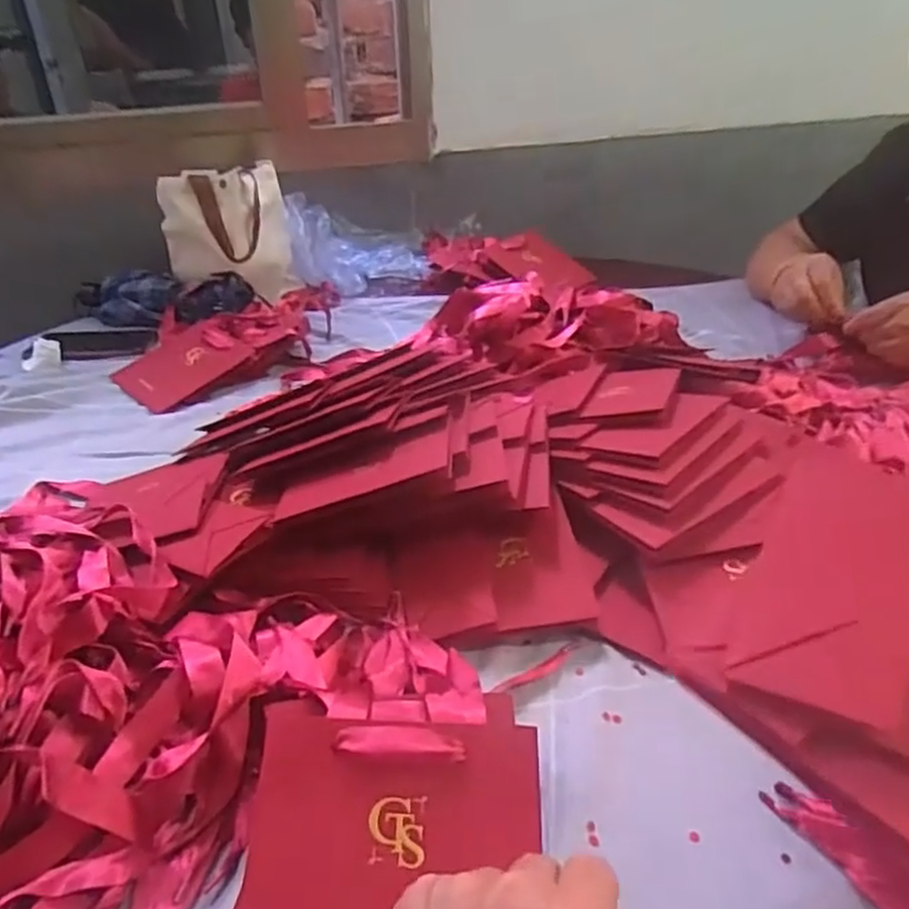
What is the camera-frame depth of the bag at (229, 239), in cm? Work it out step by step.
Edges: (240, 167), (269, 301)
Physical span across the line of sight ≈ 20.0 cm
Span in pixels = √((269 − 240)² + (301 − 167)²) = 137 px
Focal length ≈ 730 px
Depth = focal length × physical span / span in pixels = 730 × 20.0 / 137 = 106.6 cm
